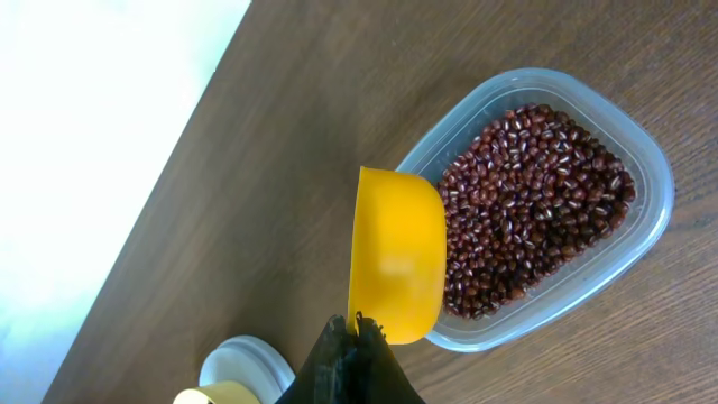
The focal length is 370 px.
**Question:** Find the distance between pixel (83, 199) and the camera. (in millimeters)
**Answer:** 479 millimeters

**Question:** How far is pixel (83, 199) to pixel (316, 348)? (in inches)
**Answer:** 21.2 inches

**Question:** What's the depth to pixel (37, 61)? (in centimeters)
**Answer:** 32.7 centimeters

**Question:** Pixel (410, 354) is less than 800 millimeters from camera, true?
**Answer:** yep

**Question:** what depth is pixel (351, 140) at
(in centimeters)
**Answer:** 33.8 centimeters

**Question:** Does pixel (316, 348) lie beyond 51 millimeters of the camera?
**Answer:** yep

